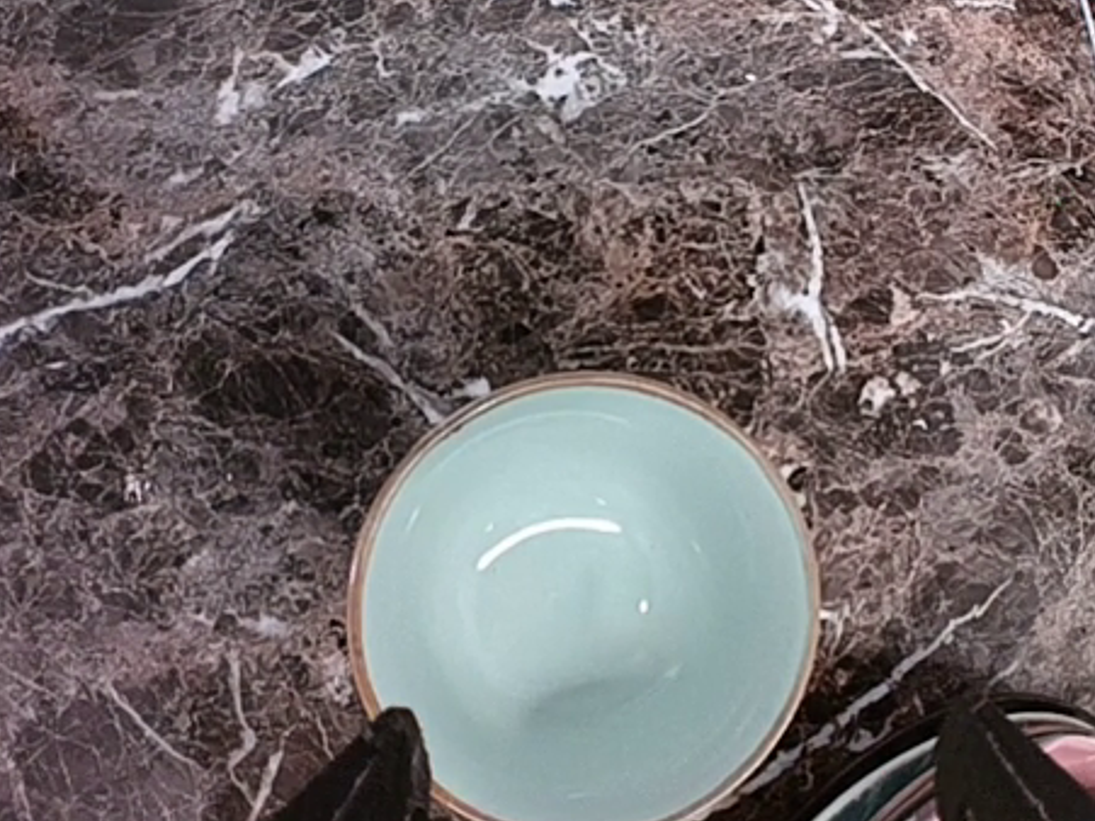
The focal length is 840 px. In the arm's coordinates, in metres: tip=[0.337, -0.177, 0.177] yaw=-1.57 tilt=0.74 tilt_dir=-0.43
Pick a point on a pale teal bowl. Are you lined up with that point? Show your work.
Pale teal bowl: at (581, 593)
Where the gripper would land if it went straight down: (508, 618)
Offset right in the image ≈ 0.021 m
Offset up in the image ≈ 0.007 m
Image right, in the arm's axes = (cos(yaw), sin(yaw)) = (cos(-1.57), sin(-1.57)) = (0.001, -1.000)
Image up, in the arm's axes = (-sin(yaw), cos(yaw)) = (1.000, 0.001)
Move = offset right · image right + offset up · image up = 0.021 · (0.001, -1.000) + 0.007 · (1.000, 0.001) = (0.007, -0.021) m
New position = tip + move = (0.337, -0.177) + (0.007, -0.021) = (0.344, -0.198) m
Distance to move = √(0.007² + (-0.021)²) = 0.022 m
Lined up (within 0.02 m)? 0.022 ≥ 0.02, so no
